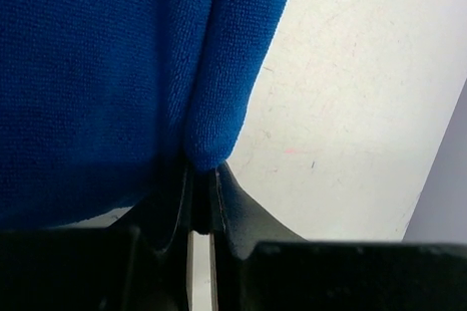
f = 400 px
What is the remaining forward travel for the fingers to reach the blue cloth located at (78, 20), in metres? Approximately 0.007 m.
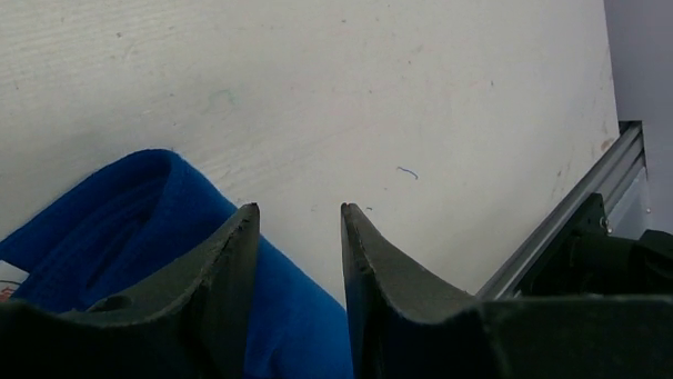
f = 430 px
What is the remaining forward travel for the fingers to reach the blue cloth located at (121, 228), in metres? Approximately 0.011 m.
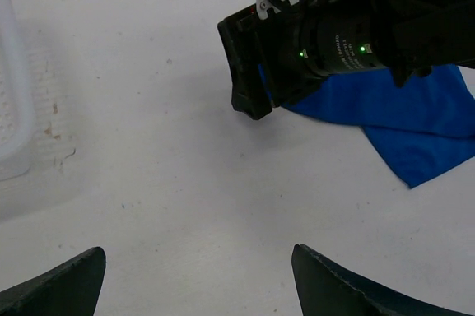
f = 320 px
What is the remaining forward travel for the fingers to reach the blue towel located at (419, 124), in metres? Approximately 0.298 m.
